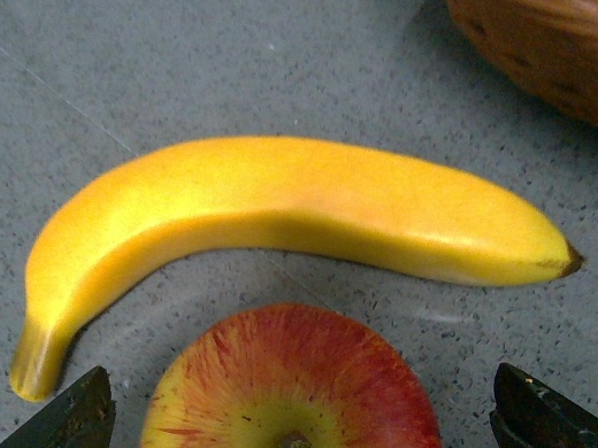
fingertip-to-brown wicker basket at (554, 41) distance: 133 mm.
the glossy red-and-yellow apple at (291, 430) fingertip range: 14 mm.
required vertical fingertip shift to the yellow banana at (378, 208), wrist frame: Up 14 mm.
remaining stroke from the gripper tips to the yellow banana at (378, 208): 62 mm.
lateral correction for the yellow banana at (378, 208): Right 33 mm.
